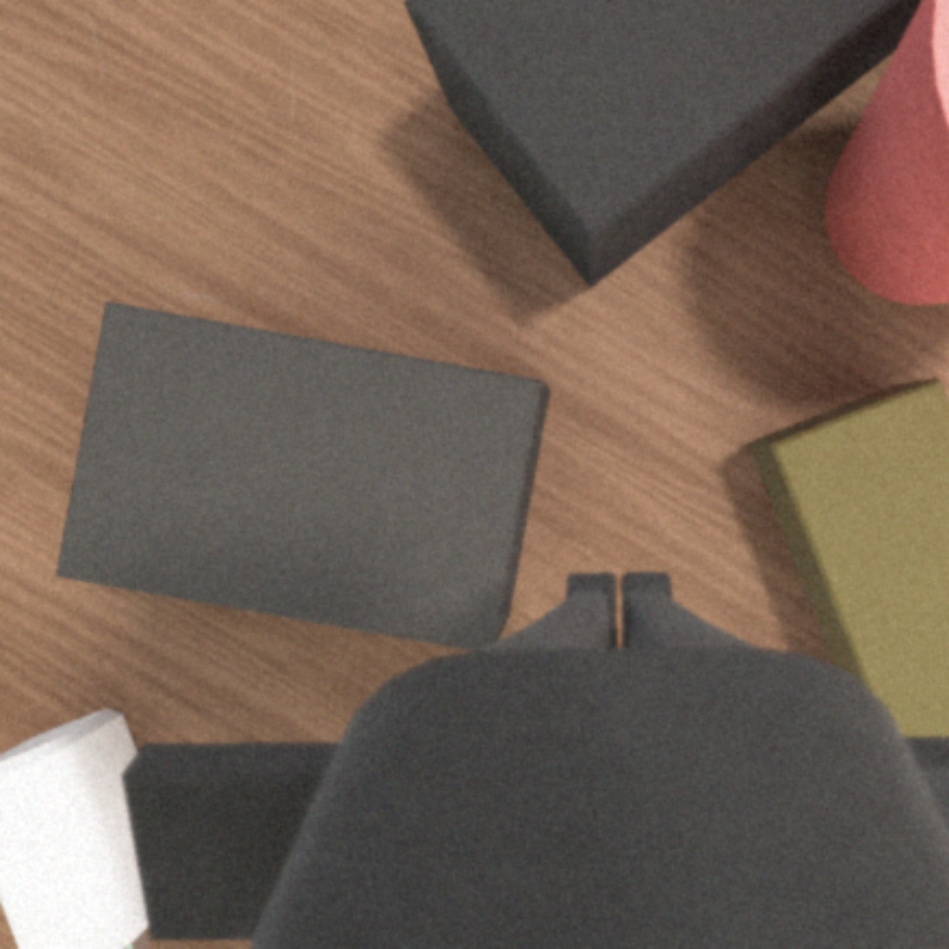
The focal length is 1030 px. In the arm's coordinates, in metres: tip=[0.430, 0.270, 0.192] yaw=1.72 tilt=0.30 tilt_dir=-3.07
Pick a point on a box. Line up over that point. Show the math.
Box: pixel (302, 477)
Going straight down, the gripper lands at: (606, 531)
Offset right in the image ≈ -0.063 m
Offset up in the image ≈ 0.016 m
Image right, in the arm's axes = (cos(yaw), sin(yaw)) = (cos(1.72), sin(1.72)) = (-0.149, 0.989)
Image up, in the arm's axes = (-sin(yaw), cos(yaw)) = (-0.989, -0.149)
Move = offset right × image right + offset up × image up = -0.063 × (-0.149, 0.989) + 0.016 × (-0.989, -0.149) = (-0.006, -0.065) m
Target = tip + move = (0.430, 0.270) + (-0.006, -0.065) = (0.424, 0.205) m
Length of the move = √((-0.006)² + (-0.065)²) = 0.065 m
Lined up before the move (within 0.02 m)? 0.065 ≥ 0.02, so no
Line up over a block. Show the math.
Block: pixel (906, 560)
Going straight down, the gripper lands at: (606, 531)
Offset right in the image ≈ 0.064 m
Offset up in the image ≈ -0.004 m
Image right, in the arm's axes = (cos(yaw), sin(yaw)) = (cos(1.72), sin(1.72)) = (-0.149, 0.989)
Image up, in the arm's axes = (-sin(yaw), cos(yaw)) = (-0.989, -0.149)
Move = offset right × image right + offset up × image up = 0.064 × (-0.149, 0.989) + (-0.004) × (-0.989, -0.149) = (-0.006, 0.064) m
Target = tip + move = (0.430, 0.270) + (-0.006, 0.064) = (0.424, 0.334) m
Length of the move = √((-0.006)² + 0.064²) = 0.064 m
Lined up before the move (within 0.02 m)? 0.064 ≥ 0.02, so no
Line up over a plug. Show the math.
Plug: pixel (61, 837)
Going straight down, the gripper lands at: (606, 531)
Offset right in the image ≈ -0.118 m
Offset up in the image ≈ -0.061 m
Image right, in the arm's axes = (cos(yaw), sin(yaw)) = (cos(1.72), sin(1.72)) = (-0.149, 0.989)
Image up, in the arm's axes = (-sin(yaw), cos(yaw)) = (-0.989, -0.149)
Move = offset right × image right + offset up × image up = -0.118 × (-0.149, 0.989) + (-0.061) × (-0.989, -0.149) = (0.078, -0.108) m
Target = tip + move = (0.430, 0.270) + (0.078, -0.108) = (0.508, 0.162) m
Length of the move = √(0.078² + (-0.108)²) = 0.133 m
Lined up before the move (within 0.02 m)? 0.133 ≥ 0.02, so no
